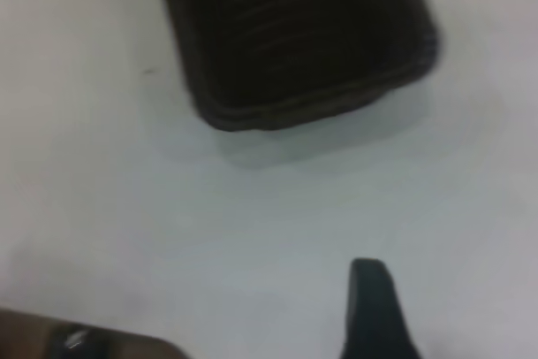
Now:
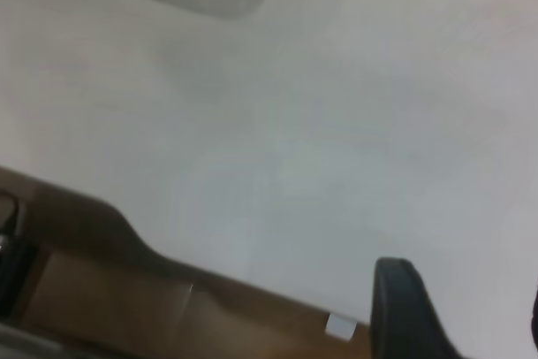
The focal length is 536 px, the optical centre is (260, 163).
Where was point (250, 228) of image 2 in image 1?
[297, 346]
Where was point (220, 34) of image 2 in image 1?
[242, 162]
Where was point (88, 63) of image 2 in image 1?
[130, 209]
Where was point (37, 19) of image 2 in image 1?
[81, 177]
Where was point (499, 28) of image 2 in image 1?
[501, 113]
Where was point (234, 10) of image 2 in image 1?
[251, 138]
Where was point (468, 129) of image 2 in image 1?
[489, 217]
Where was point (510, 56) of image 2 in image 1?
[516, 138]
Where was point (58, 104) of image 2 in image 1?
[109, 252]
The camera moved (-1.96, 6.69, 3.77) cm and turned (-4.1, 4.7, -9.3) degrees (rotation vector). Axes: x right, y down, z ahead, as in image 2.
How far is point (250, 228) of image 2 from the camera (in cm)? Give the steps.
Same point in image 1: (297, 346)
Lens distortion: small
Without the rotation = (297, 346) rotated by (4.1, -4.7, 9.3) degrees = (226, 304)
Shift in y = 304 − 228 = 76 px
Pixels from centre = 304 − 163 = 141 px
Depth = (focal length × move down − pixels from centre × move ahead) / shift = (536 × 6.69 − 141 × 3.77) / 76 = (3585.84 − 531.57) / 76 = 3054.27 / 76 = 40.2 cm
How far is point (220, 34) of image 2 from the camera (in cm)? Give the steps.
Same point in image 1: (242, 162)
Lens distortion: small
Without the rotation = (242, 162) rotated by (4.1, -4.7, 9.3) degrees = (201, 117)
Shift in y = 117 − 34 = 83 px
Pixels from centre = 117 − 163 = -46 px
Depth = (focal length × move down − pixels from centre × move ahead) / shift = (536 × 6.69 − (-46) × 3.77) / 83 = (3585.84 − (-173.42)) / 83 = 3759.26 / 83 = 45.3 cm
